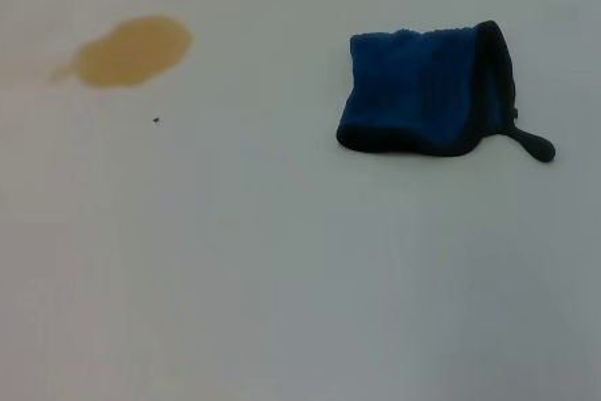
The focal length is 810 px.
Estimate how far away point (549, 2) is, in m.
0.641
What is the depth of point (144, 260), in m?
0.524
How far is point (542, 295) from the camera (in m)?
0.504
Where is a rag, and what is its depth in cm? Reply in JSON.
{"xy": [424, 94], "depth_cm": 57.4}
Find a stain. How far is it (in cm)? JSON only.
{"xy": [126, 52], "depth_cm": 62.1}
